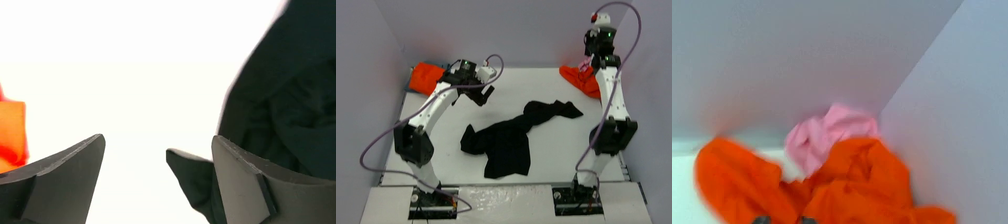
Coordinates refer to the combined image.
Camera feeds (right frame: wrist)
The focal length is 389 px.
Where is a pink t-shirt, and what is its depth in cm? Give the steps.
Location: (828, 132)
Edge pixels: (789, 157), (869, 114)
Span in the image = sqrt((869 - 789)**2 + (157 - 114)**2) = 91 px
Actual span ~ 12.6 cm
Distance from the camera = focal length * actual span / span in the image = 389 * 12.6 / 91 = 53.9 cm
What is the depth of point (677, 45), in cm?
35.9
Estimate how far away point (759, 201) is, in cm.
47.7
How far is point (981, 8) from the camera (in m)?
0.35
